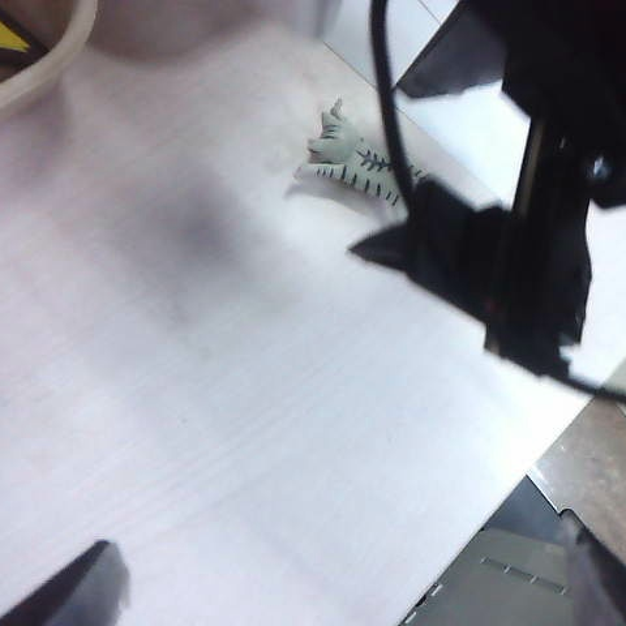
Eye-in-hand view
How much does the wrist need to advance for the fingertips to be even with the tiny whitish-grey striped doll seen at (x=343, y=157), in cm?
About 19.7 centimeters.

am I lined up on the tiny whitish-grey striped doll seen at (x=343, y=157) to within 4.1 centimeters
Yes.

